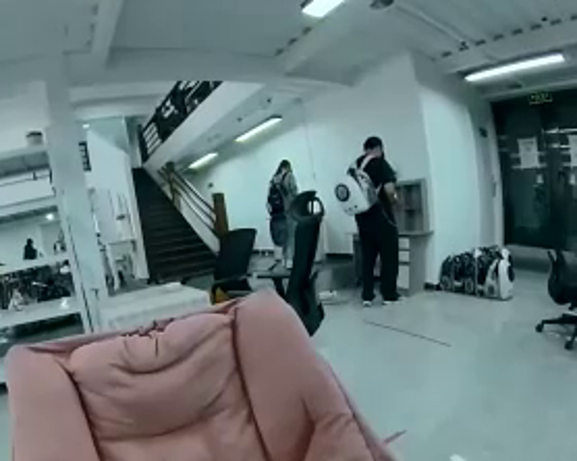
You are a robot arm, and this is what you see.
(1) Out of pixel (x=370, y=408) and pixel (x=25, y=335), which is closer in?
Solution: Pixel (x=370, y=408)
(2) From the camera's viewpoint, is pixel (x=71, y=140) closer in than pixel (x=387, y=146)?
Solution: Yep
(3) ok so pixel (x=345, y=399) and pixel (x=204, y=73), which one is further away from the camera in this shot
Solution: Pixel (x=204, y=73)
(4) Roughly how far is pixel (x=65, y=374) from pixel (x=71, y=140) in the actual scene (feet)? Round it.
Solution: About 8 feet
